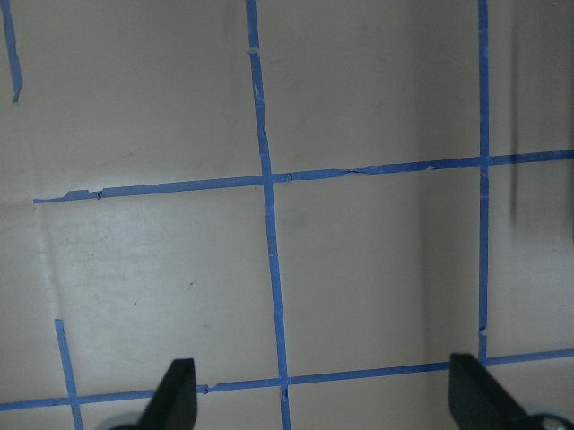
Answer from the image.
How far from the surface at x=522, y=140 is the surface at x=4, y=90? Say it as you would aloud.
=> twenty-two inches
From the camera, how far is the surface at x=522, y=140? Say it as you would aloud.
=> eighteen inches
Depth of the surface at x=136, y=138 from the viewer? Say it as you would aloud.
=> seventeen inches
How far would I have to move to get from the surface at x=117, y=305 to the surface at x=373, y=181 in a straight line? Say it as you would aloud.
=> twelve inches
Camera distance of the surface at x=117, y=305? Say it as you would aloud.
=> eighteen inches
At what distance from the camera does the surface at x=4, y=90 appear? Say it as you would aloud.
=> seventeen inches
